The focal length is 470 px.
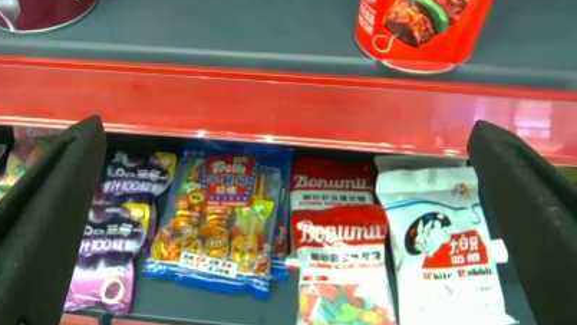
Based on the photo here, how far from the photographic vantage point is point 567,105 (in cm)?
24.7

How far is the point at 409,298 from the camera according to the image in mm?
584

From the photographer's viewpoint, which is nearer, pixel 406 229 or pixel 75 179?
pixel 75 179

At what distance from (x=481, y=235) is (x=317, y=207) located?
0.20 metres

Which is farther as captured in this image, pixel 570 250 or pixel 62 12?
pixel 62 12

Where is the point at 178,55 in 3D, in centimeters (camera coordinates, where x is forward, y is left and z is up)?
(25.4, 6.0, 5.8)

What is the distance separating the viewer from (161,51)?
0.835 feet

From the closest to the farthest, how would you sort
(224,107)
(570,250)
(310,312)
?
1. (570,250)
2. (224,107)
3. (310,312)

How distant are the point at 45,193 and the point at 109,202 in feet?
1.94

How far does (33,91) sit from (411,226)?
0.47m

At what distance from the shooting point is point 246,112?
0.838ft

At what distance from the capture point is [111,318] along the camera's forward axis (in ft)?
1.85

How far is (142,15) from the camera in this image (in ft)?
0.91

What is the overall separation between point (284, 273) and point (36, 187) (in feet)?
1.71

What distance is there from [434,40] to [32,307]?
210mm

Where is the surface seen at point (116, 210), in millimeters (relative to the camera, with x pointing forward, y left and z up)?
(639, 237, -67)

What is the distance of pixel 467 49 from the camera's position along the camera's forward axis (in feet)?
0.81

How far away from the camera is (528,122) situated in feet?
0.83

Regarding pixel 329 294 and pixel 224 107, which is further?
pixel 329 294

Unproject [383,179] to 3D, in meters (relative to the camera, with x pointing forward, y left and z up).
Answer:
(0.634, -0.124, -0.022)

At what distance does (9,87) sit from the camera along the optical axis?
0.26 m

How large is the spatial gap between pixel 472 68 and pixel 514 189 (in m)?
0.16

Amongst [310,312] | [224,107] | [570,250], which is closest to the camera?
[570,250]
